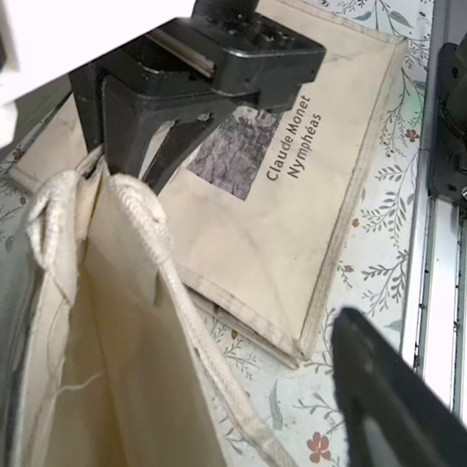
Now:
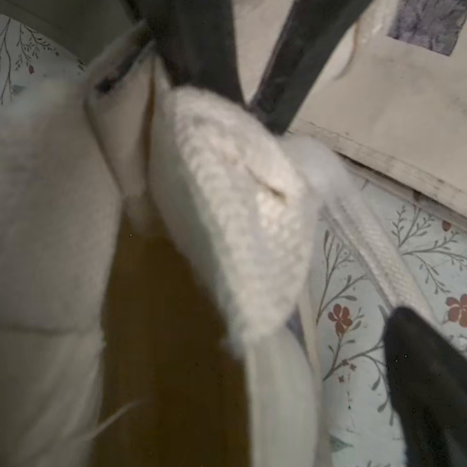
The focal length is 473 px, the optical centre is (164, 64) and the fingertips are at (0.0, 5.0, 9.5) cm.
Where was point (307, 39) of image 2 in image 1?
[166, 163]
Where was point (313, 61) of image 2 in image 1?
[166, 176]
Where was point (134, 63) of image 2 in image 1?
[97, 165]
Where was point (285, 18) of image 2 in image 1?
[157, 150]
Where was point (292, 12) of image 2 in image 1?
[160, 148]
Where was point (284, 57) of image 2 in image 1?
[154, 170]
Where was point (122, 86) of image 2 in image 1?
[93, 176]
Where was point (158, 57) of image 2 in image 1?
[106, 163]
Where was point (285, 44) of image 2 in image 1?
[155, 163]
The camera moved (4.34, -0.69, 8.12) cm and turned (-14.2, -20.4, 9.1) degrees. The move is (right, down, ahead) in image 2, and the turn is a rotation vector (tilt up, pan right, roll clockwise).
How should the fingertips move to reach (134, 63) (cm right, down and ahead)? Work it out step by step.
Same point in image 1: (97, 165)
Lens distortion: small
Corrected for the turn = (97, 165) rotated by (14.2, 20.4, -9.1) degrees = (275, 42)
Shift in x = 275 − 134 = 141 px
Pixels from centre = 275 − 164 = 111 px
Depth = (focal length × move right − pixels from centre × move ahead) / shift = (473 × 4.34 − 111 × 8.12) / 141 = (2052.82 − 901.32) / 141 = 1151.5 / 141 = 8.2 cm
Right of the camera = (x − centre x) × depth / focal length = (134 − 164) × 8.2 / 473 = -0.5 cm
Down from the camera = (y − centre y) × depth / focal length = (63 − 64) × 8.2 / 473 = 0.0 cm
Offset = (right, down, depth) − fingertips = (-0.5, 0.0, 8.2) − (0.0, 5.0, 9.5) = (-0.5, -5.0, -1.3) cm
Would the fingertips close on that exact spot? no
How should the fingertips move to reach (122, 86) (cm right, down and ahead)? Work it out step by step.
Same point in image 1: (93, 176)
Lens distortion: small
Corrected for the turn = (93, 176) rotated by (14.2, 20.4, -9.1) degrees = (272, 53)
Shift in x = 272 − 122 = 150 px
Pixels from centre = 272 − 164 = 108 px
Depth = (focal length × move right − pixels from centre × move ahead) / shift = (473 × 4.34 − 108 × 8.12) / 150 = (2052.82 − 876.96) / 150 = 1175.86 / 150 = 7.8 cm
Right of the camera = (x − centre x) × depth / focal length = (122 − 164) × 7.8 / 473 = -0.7 cm
Down from the camera = (y − centre y) × depth / focal length = (86 − 64) × 7.8 / 473 = 0.4 cm
Offset = (right, down, depth) − fingertips = (-0.7, 0.4, 7.8) − (0.0, 5.0, 9.5) = (-0.7, -4.6, -1.7) cm
Would the fingertips close on that exact spot? no
